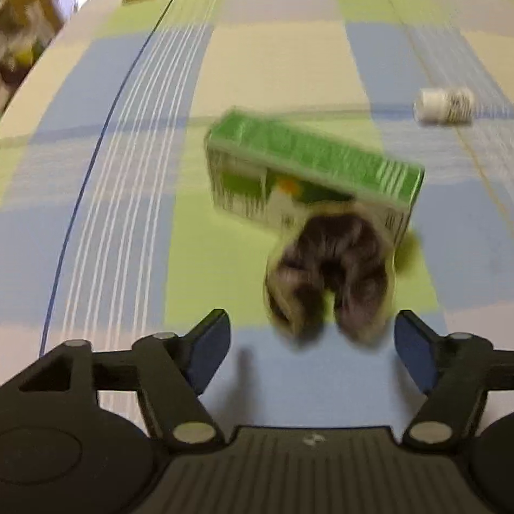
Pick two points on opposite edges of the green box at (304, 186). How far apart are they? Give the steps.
True size ≈ 5.2 cm
Endpoints: (292, 226), (321, 135)
Size in the image = √((321 - 292)² + (226 - 135)²) = 96 px
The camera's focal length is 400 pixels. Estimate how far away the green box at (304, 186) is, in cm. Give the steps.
Depth = focal length · true size / size in the image = 400 · 5.2 / 96 = 21.7 cm
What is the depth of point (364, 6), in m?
0.454
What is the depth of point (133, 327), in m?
0.192
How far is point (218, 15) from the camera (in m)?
0.420
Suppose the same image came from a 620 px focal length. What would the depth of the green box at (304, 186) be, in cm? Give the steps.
Depth = focal length · true size / size in the image = 620 · 5.2 / 96 = 33.6 cm
